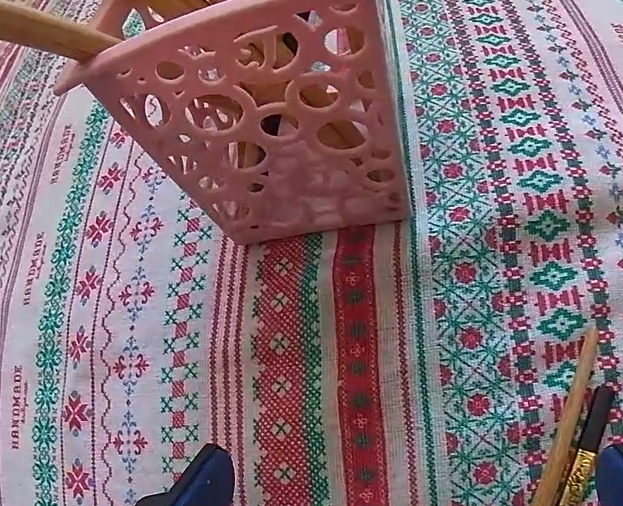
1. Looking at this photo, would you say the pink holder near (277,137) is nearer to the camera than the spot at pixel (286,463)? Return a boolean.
true
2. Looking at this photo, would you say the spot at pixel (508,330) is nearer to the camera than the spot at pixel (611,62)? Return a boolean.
true
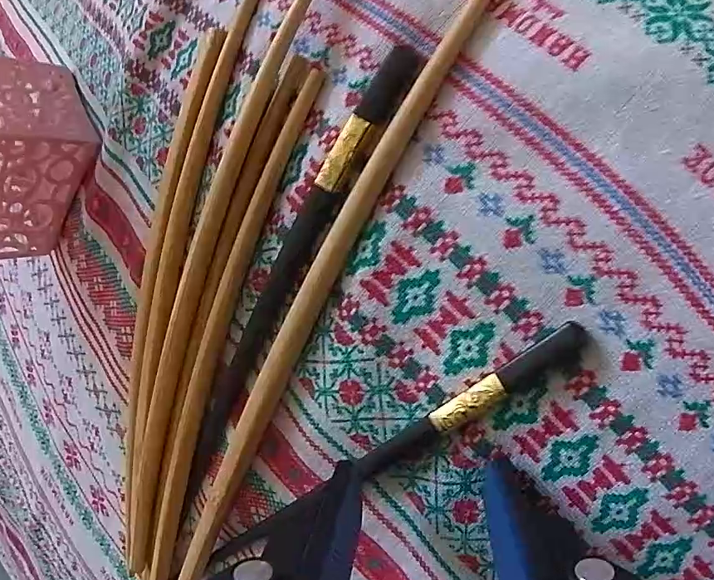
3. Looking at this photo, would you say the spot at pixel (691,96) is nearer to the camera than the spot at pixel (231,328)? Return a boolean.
true
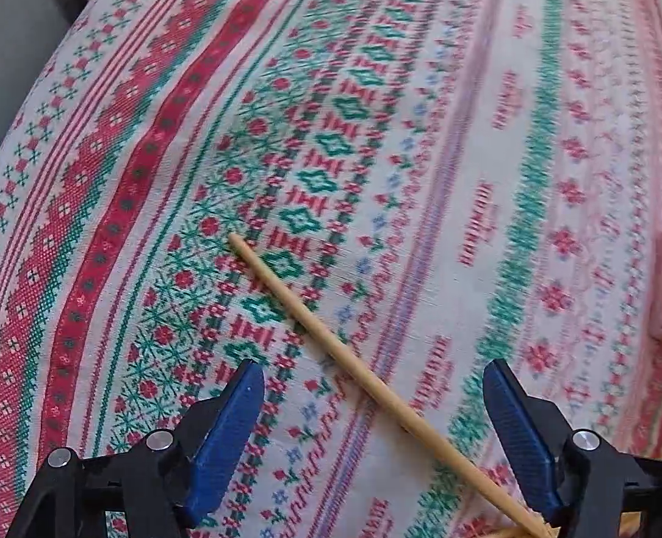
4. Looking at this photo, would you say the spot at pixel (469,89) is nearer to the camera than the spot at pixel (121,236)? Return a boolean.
false
